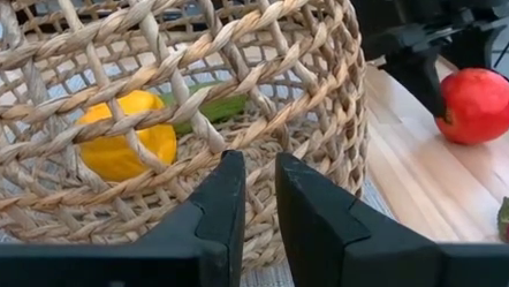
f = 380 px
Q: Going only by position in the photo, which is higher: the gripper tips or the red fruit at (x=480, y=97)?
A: The red fruit at (x=480, y=97).
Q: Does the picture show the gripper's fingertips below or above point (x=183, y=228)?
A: Above.
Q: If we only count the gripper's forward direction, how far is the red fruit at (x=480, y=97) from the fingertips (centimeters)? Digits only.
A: 25.0
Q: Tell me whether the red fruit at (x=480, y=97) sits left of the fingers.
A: No.
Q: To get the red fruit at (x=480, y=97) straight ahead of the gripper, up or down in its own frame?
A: down
